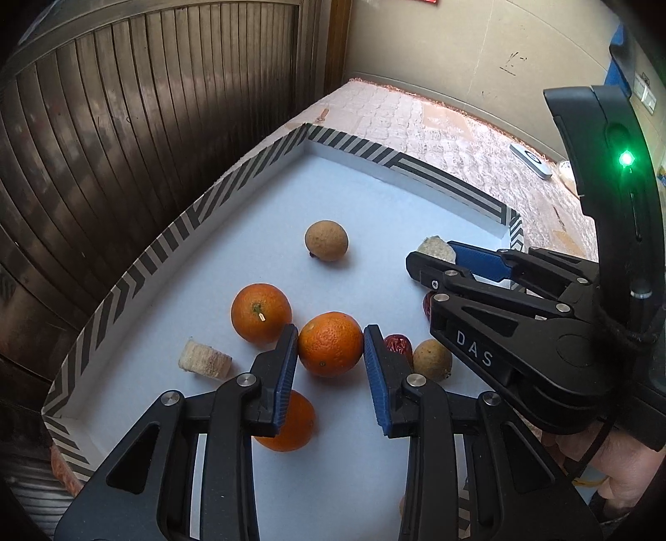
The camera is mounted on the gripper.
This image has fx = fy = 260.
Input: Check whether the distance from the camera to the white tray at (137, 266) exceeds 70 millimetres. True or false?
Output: true
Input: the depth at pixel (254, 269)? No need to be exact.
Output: Somewhere near 167 millimetres.
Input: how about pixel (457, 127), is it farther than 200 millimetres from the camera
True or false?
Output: true
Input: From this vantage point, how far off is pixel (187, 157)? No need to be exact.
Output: 296 millimetres.
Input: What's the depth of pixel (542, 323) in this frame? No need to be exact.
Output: The depth is 66 millimetres.
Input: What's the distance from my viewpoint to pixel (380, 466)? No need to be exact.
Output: It's about 107 millimetres away.
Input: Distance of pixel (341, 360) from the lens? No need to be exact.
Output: I'd say 112 millimetres.
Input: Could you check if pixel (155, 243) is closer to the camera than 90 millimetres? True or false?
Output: false
